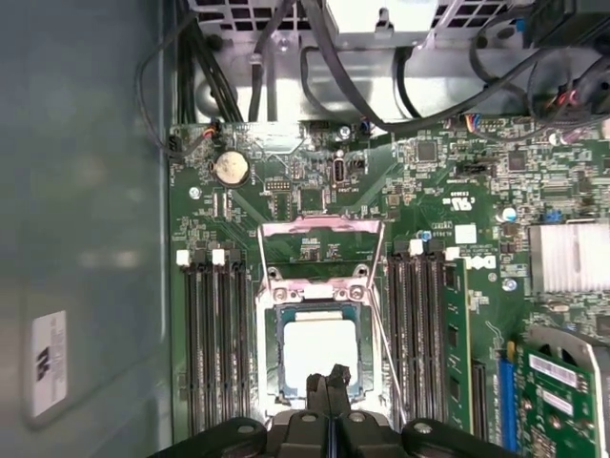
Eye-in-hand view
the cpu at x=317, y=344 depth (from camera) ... 23cm.
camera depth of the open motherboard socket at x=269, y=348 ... 23cm.
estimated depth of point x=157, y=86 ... 23cm.
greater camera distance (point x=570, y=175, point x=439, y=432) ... Point x=570, y=175.
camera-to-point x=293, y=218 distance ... 24cm.
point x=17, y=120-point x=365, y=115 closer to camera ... Point x=17, y=120.
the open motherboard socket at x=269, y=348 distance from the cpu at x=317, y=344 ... 3cm.
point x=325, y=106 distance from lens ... 26cm.
